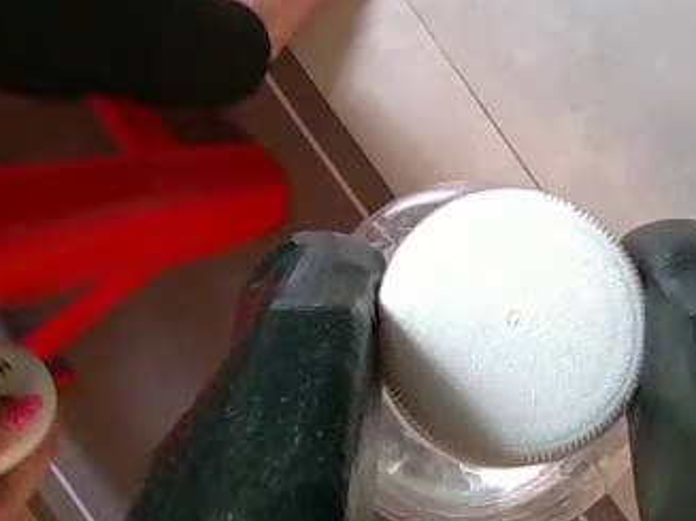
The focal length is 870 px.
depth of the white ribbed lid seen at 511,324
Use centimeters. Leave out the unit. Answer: 8.3
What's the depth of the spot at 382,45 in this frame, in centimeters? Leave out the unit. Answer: 66.4
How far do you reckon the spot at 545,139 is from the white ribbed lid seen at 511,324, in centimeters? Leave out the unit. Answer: 57.5
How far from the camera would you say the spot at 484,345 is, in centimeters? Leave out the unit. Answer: 8.3
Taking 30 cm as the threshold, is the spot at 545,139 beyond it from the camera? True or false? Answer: True.
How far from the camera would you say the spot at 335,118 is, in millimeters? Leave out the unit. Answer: 683
